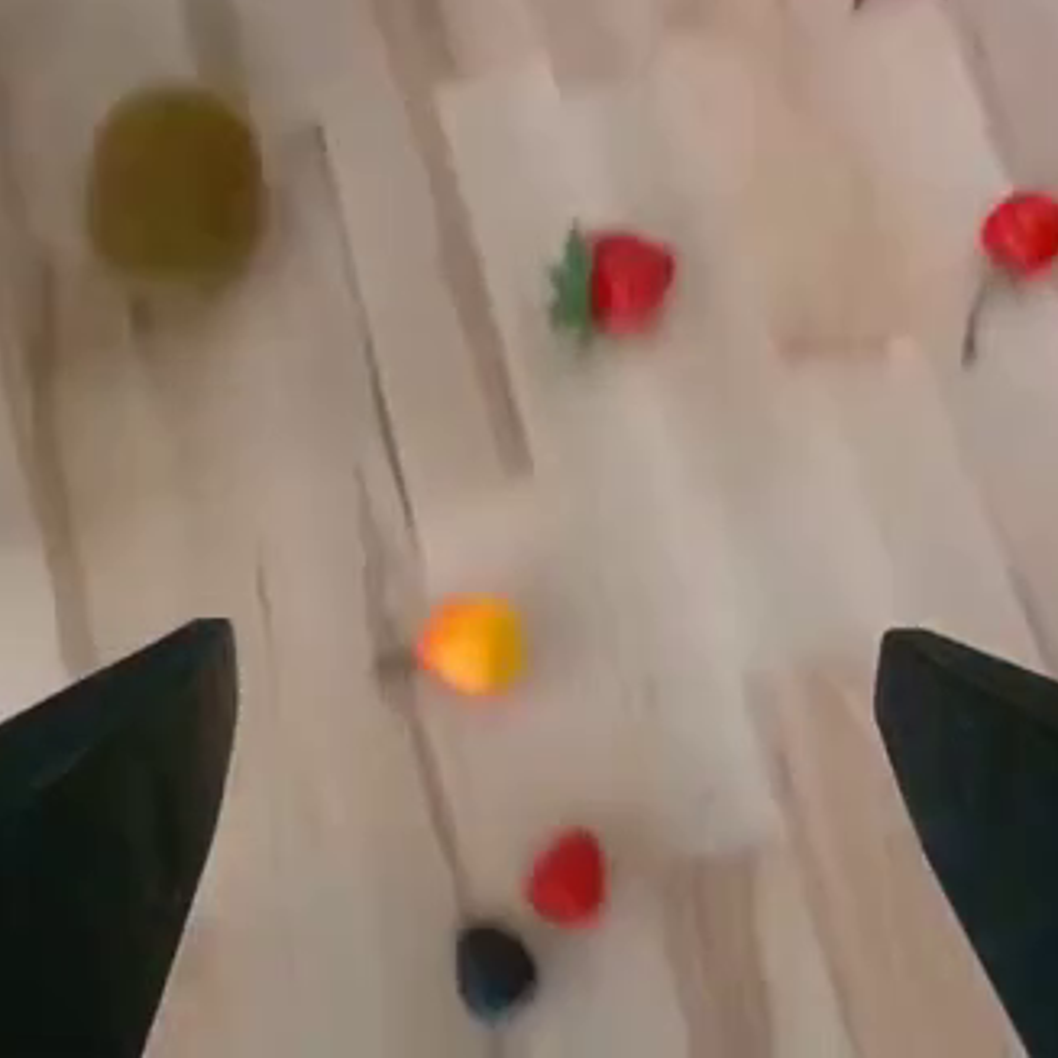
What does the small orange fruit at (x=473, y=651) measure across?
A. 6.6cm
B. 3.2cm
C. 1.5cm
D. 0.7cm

B. 3.2cm

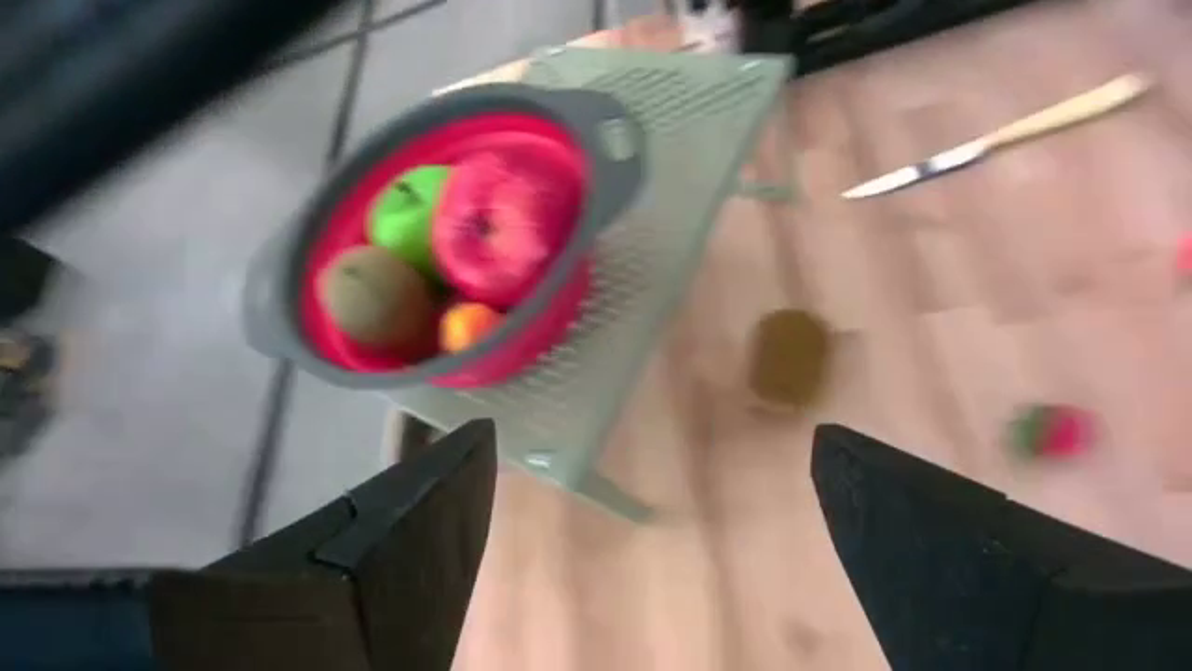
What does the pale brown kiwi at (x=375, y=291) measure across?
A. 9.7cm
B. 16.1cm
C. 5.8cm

C. 5.8cm

